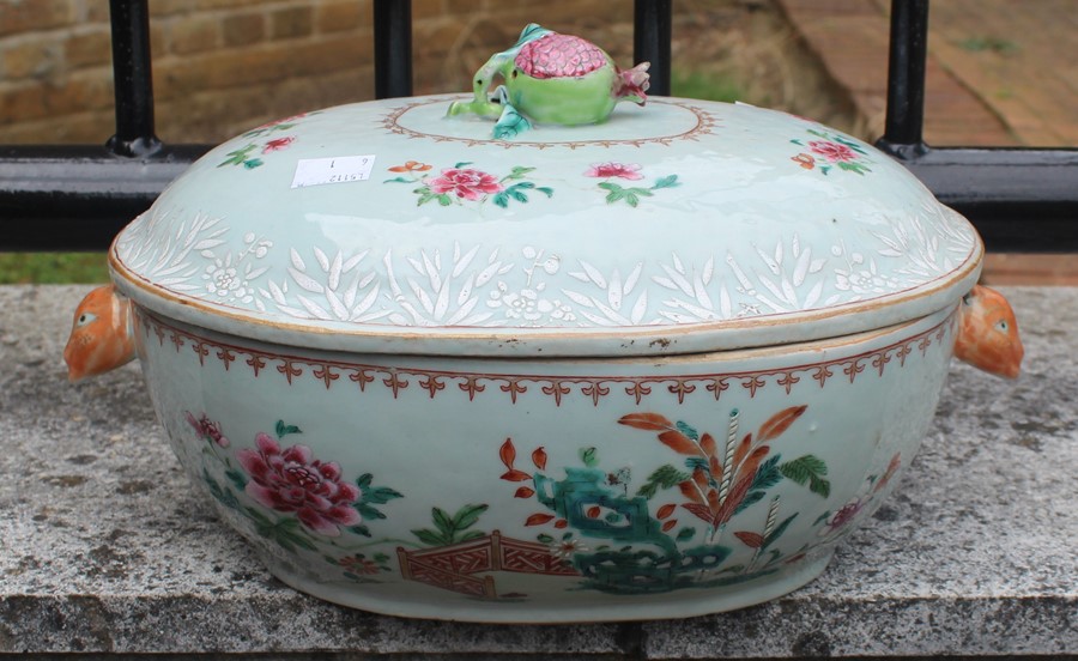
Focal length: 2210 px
Query: Find the distance between the point at (x=1055, y=228) and the porcelain tureen near (x=547, y=345). Reply in plain English.
Result: 0.404 m
Query: ok so the orange animal head handle near (x=100, y=334) and the porcelain tureen, which one is further away from the camera in this shot
Reply in plain English.
Result: It would be the orange animal head handle.
Query: Not the pixel distance, the real one: how far is the point at (x=1017, y=213) from the tureen lid near (x=547, y=232)? Reply in plain English.
Result: Around 0.364 m.
Query: Tell me how far it is between the point at (x=421, y=259) and the orange animal head handle near (x=100, y=334). Reply in plain English.
Result: 0.163 m or so.
Query: I'm trying to figure out if the point at (x=1055, y=228) or the point at (x=421, y=259) is closer to the camera. Which? Reply in plain English.
Result: Looks like the point at (x=421, y=259).
Query: Which of these is closer to the viewer: the point at (x=1017, y=213) or the point at (x=388, y=143)? Reply in plain English.
Result: The point at (x=388, y=143) is closest.
Query: Checking: how far is the tureen lid from my camera right now? Reply in plain English.
Result: I'd say 0.757 m.
